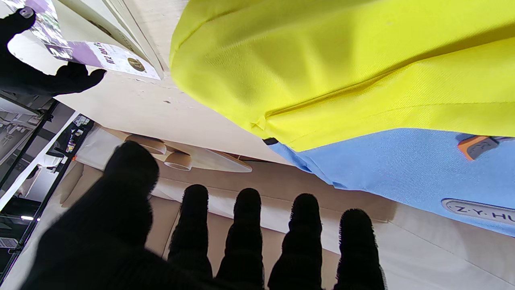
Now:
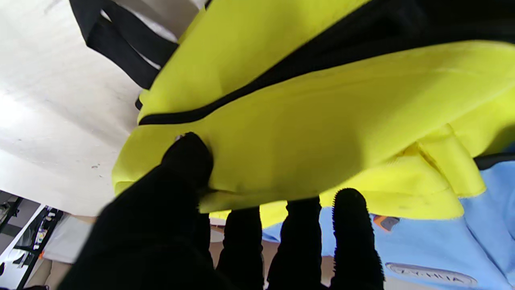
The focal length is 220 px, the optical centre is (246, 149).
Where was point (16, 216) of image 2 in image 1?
[51, 121]
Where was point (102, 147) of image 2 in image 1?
[145, 37]
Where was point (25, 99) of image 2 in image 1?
out of view
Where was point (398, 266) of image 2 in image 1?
[458, 202]
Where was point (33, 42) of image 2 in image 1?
out of view
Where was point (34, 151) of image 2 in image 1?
[73, 38]
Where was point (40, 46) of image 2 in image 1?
out of view
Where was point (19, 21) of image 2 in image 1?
out of view
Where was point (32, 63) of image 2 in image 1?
out of view
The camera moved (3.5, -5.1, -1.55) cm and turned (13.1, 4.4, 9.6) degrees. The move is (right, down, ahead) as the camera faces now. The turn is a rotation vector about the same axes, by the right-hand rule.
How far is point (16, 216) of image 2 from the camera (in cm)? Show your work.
In image 1: (51, 121)
Lens distortion: too large to triangulate
Depth ≈ 129.2 cm
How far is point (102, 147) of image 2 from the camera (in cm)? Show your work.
In image 1: (145, 37)
Lens distortion: small
Without the rotation = (145, 37) rotated by (-13.1, -4.4, -9.6) degrees = (120, 110)
Disparity in y = 110 − 147 = -37 px
Pixels from centre = 110 − 149 = -39 px
Depth = (focal length × move down − pixels from centre × move ahead) / disparity = (220 × (-5.1) − (-39) × (-1.55)) / (-37) = (-1122 − 60.45) / (-37) = -1182.45 / (-37) = 32.0 cm
